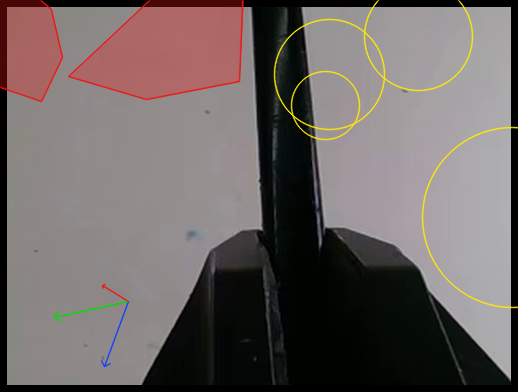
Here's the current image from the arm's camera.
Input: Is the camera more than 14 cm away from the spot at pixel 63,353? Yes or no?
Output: yes
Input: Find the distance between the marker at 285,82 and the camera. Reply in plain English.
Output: From the lens, the marker at 285,82 is about 10.1 cm away.
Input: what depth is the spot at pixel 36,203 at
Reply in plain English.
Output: The distance between the lens and the spot at pixel 36,203 is 19.1 cm.
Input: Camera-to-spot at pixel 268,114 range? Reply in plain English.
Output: The spot at pixel 268,114 is at a depth of 9.9 cm.
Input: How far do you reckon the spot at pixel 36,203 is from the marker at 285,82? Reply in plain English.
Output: The 3D distance between the spot at pixel 36,203 and the marker at 285,82 comes to 11.8 cm.
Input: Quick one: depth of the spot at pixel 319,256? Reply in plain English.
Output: By my estimate, the spot at pixel 319,256 is 9.0 cm from the camera.
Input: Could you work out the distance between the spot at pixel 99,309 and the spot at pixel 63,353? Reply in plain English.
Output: Taking depth into account, the spot at pixel 99,309 and the spot at pixel 63,353 are 1.7 cm apart.
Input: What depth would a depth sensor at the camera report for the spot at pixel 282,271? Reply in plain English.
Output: The picture puts the spot at pixel 282,271 at a depth of 8.8 cm.
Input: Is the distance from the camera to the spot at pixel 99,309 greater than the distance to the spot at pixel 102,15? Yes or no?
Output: no
